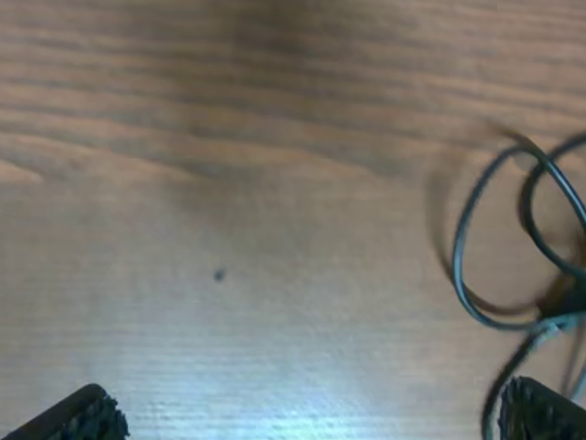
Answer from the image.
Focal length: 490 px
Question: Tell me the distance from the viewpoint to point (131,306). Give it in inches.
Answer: 9.3 inches.

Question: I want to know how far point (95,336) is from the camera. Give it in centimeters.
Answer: 23.5 centimeters.

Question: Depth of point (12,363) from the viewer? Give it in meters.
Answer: 0.231 meters.

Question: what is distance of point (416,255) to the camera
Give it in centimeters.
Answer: 25.3 centimeters.

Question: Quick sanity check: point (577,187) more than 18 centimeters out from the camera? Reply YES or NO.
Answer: YES.

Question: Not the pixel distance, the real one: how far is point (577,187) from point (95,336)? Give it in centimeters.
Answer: 26.3 centimeters.

